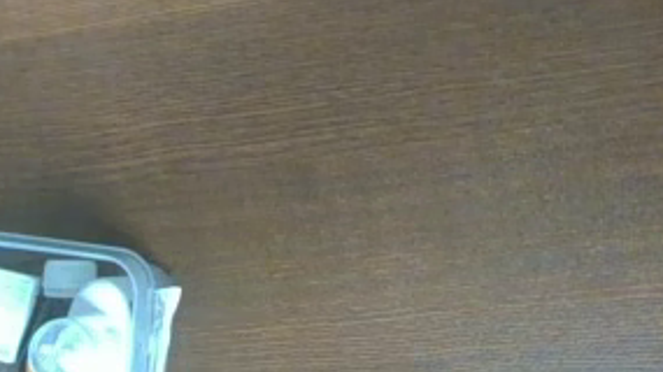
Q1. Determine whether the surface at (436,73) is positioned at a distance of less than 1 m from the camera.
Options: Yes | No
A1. Yes

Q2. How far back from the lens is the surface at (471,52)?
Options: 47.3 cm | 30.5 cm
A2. 47.3 cm

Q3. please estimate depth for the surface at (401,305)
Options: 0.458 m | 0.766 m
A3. 0.458 m

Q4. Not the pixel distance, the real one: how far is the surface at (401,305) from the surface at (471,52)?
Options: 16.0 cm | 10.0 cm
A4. 16.0 cm

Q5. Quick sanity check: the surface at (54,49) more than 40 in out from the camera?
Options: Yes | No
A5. No

